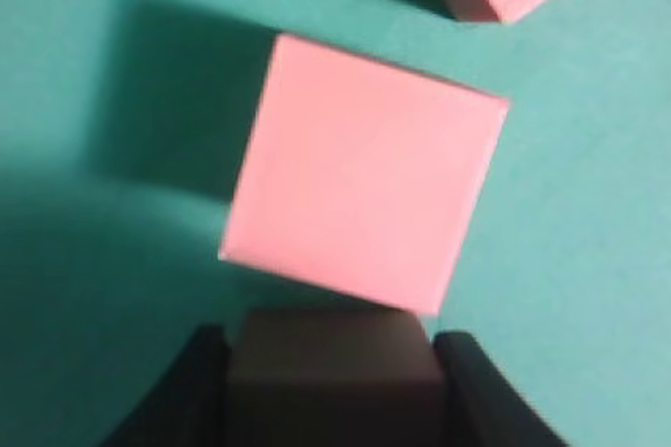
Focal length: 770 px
**Question:** How wide is the loose cube at 364,173 from the gripper's point of view (metres)?
**Answer:** 0.030 m.

**Question:** Tell me the distance between the camera and the held cube at 328,413.
[A] 0.096 m
[B] 0.044 m
**Answer:** [A]

